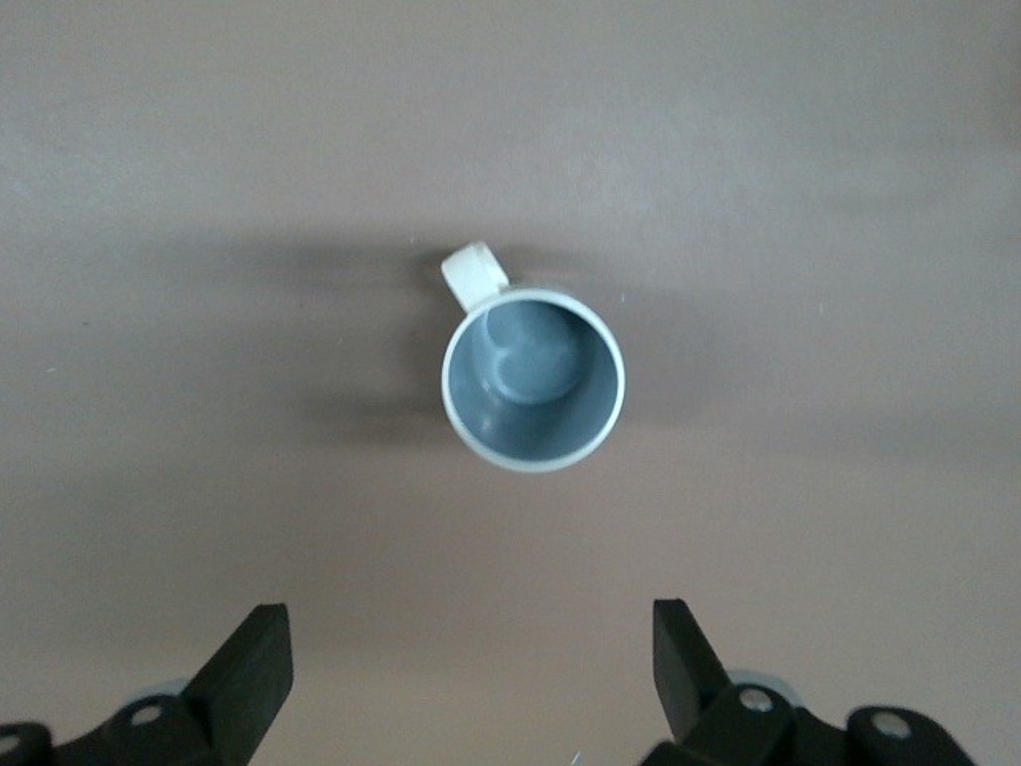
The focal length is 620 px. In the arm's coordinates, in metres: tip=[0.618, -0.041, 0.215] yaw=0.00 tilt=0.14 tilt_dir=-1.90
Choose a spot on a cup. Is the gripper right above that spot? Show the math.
Cup: pixel (533, 366)
Spot straight below the gripper: (501, 442)
Error right in the picture: about 0.014 m
Error up in the picture: about 0.020 m
Picture right, in the arm's axes = (cos(yaw), sin(yaw)) = (cos(0.00), sin(0.00)) = (1.000, 0.000)
Picture up, in the arm's axes = (-sin(yaw), cos(yaw)) = (0.000, 1.000)
Move = error right * picture right + error up * picture up = 0.014 * (1.000, 0.000) + 0.020 * (0.000, 1.000) = (0.014, 0.020) m
New position = tip + move = (0.618, -0.041) + (0.014, 0.020) = (0.632, -0.021) m
Length of the move = sqrt(0.014^2 + 0.020^2) = 0.024 m
Lined up (within 0.02 m)? 0.024 >= 0.02, so no
